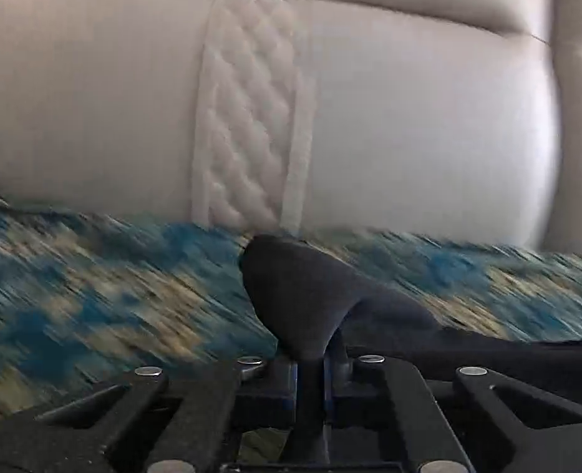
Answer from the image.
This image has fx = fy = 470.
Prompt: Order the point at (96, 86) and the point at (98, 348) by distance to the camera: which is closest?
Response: the point at (98, 348)

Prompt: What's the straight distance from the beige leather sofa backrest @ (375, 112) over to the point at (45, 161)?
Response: about 311 mm

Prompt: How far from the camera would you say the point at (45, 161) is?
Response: about 392 mm

